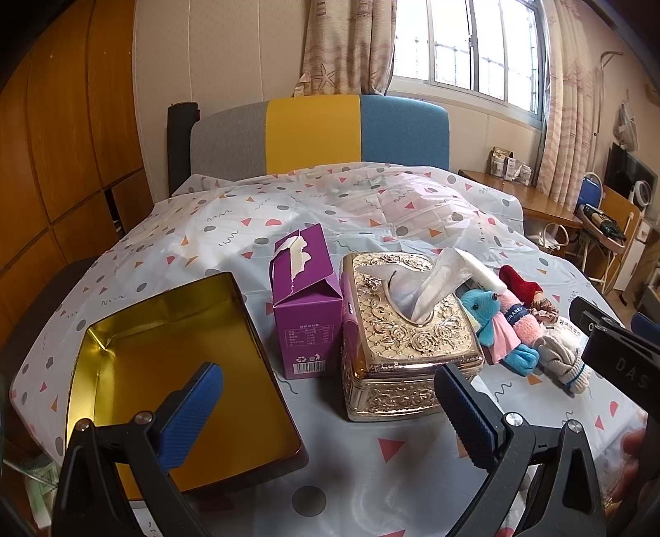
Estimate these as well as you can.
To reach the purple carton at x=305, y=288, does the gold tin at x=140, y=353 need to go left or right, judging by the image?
right

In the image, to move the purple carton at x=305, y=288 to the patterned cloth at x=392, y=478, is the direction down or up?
down

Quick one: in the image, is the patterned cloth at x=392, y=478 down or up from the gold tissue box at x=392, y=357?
down

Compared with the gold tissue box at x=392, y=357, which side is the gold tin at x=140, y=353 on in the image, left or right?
left

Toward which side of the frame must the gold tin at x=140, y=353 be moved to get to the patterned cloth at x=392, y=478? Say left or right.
right

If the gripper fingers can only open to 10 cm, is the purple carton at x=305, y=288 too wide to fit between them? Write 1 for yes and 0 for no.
0

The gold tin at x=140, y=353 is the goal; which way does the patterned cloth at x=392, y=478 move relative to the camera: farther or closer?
farther

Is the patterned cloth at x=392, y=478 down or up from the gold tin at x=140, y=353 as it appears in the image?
down

